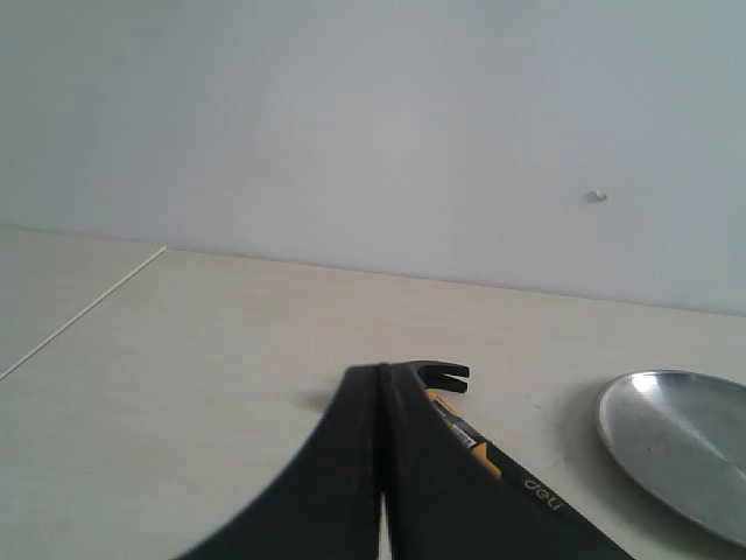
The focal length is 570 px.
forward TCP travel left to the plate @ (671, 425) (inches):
12
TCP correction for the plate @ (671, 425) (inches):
10 right, then 9 down
